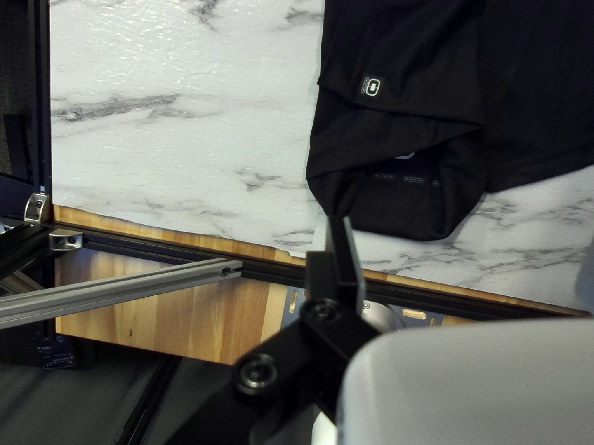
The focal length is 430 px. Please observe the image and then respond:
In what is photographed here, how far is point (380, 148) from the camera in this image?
1.405 ft

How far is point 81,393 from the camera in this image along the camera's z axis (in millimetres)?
871

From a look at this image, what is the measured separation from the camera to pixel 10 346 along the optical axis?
2.847 ft

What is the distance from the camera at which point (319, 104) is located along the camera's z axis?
0.436 metres

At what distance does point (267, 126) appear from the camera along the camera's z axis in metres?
0.457

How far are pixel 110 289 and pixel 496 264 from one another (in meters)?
0.406

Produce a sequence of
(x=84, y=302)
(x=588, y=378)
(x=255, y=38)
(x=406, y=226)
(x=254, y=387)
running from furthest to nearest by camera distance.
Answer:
1. (x=406, y=226)
2. (x=255, y=38)
3. (x=84, y=302)
4. (x=254, y=387)
5. (x=588, y=378)

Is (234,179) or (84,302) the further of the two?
(234,179)

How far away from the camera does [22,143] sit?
137.4 centimetres

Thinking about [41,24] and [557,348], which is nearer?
[557,348]

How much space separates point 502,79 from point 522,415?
1.414 ft

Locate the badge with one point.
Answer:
(372, 87)

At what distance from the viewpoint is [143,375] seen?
0.939 meters

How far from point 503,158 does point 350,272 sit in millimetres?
396

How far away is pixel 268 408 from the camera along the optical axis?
92 millimetres

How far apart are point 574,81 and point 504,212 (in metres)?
0.141

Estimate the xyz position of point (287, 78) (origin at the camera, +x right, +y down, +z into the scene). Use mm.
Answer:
(-10, -146, 441)

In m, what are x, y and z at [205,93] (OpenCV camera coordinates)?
(-0.096, -0.134, 0.450)
